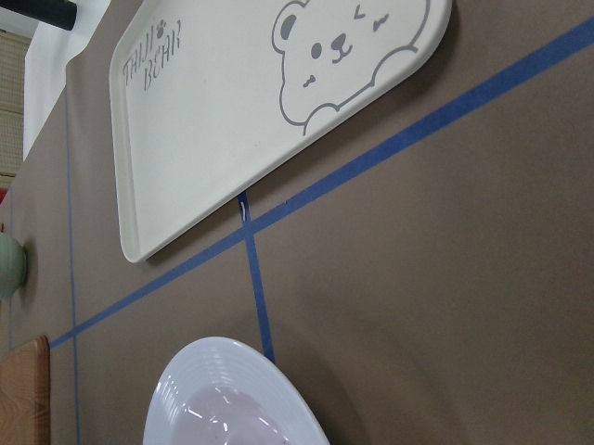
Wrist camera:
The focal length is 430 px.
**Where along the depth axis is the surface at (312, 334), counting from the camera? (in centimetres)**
25.8 cm

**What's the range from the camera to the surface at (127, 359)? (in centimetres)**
44.7 cm

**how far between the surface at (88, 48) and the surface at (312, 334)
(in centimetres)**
56.8 cm

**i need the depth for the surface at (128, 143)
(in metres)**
0.479 m

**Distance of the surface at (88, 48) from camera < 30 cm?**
No

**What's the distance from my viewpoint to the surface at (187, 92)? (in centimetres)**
39.1 cm

